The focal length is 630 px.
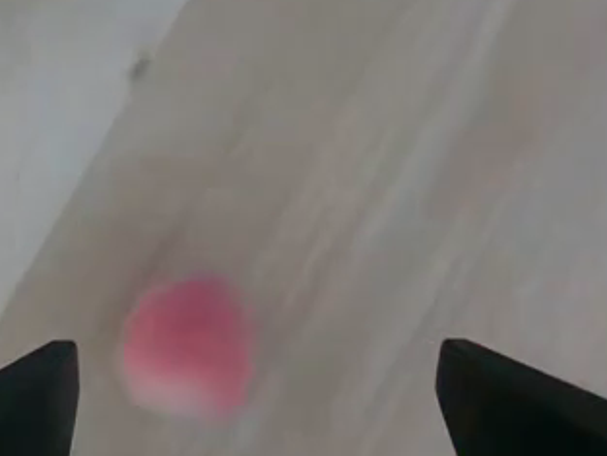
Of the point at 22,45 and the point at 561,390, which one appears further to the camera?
the point at 22,45

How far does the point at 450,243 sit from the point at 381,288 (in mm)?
22

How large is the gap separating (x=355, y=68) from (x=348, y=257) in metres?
0.05

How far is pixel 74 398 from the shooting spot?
9.9 cm

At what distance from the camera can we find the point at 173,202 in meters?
0.15

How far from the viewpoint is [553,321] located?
0.18 metres

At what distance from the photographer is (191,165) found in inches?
6.10

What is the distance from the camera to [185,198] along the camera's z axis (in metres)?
0.15

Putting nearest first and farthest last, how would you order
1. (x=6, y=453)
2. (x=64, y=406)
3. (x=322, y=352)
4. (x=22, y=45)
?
(x=6, y=453)
(x=64, y=406)
(x=22, y=45)
(x=322, y=352)

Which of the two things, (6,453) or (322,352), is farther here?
(322,352)

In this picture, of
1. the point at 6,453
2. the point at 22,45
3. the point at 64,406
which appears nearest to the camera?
the point at 6,453

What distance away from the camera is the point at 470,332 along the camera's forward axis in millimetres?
174

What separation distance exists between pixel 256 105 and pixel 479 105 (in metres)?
0.06

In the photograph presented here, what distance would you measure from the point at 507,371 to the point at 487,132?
0.301ft

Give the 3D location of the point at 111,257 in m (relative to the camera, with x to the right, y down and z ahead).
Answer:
(-0.048, 0.007, 0.151)

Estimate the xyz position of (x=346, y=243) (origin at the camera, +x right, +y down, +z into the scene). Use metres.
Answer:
(0.010, 0.004, 0.165)

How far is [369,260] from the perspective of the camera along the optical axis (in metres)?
0.17

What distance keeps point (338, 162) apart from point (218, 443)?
0.08 metres

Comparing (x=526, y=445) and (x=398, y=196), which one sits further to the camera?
(x=398, y=196)

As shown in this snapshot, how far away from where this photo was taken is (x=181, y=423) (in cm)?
15.6

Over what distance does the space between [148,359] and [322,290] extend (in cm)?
5.2

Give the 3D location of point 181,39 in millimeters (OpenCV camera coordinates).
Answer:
(-30, -46, 153)

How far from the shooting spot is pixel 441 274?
6.74 inches
